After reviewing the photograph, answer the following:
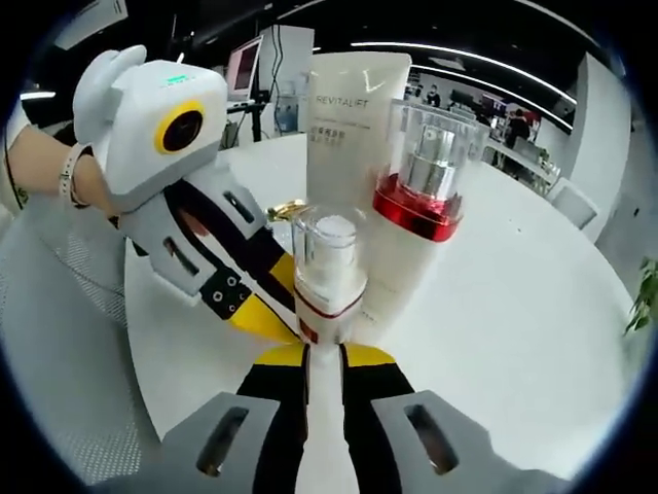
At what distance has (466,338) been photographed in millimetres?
163

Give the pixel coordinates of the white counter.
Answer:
(514, 309)

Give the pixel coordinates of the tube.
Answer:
(350,134)

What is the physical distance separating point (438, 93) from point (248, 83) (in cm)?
550.6

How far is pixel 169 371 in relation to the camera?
12.5cm

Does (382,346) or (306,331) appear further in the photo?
(382,346)

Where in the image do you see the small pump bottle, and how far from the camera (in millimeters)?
[327, 273], 84 millimeters

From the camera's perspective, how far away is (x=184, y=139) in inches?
2.99

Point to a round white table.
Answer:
(535,309)

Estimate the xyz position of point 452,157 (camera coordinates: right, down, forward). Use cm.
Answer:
(4.8, -3.4, 6.7)

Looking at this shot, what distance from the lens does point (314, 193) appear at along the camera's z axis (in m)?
0.124

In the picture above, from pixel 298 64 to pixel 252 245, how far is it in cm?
469.5

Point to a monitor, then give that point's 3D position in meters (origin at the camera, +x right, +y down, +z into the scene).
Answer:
(247, 67), at (-0.262, -0.603, 0.507)

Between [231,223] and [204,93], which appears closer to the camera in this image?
[204,93]

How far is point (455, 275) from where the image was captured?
22.4 cm

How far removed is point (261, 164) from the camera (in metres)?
0.449

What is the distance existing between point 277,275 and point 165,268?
2.70 inches

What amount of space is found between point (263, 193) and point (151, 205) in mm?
258

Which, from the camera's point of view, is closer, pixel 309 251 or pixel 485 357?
pixel 309 251

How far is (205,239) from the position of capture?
24.9 cm

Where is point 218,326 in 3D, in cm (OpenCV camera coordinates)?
(-9.4, 6.9, 16.6)

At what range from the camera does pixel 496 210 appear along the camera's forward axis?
367mm
